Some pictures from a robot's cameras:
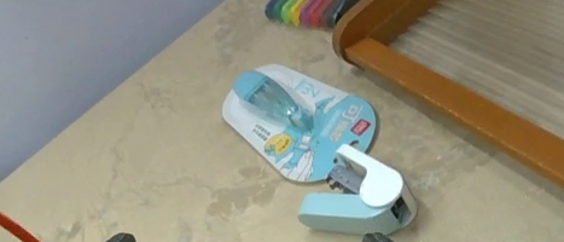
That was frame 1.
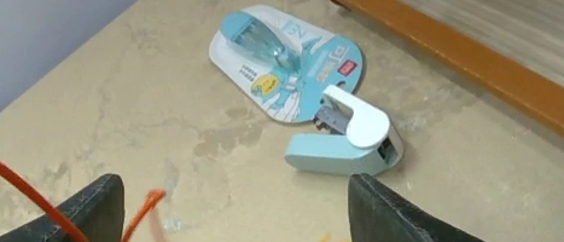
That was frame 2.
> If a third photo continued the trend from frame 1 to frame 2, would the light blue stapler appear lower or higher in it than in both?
Higher
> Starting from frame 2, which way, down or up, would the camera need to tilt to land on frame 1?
Up
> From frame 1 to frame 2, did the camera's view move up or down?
Down
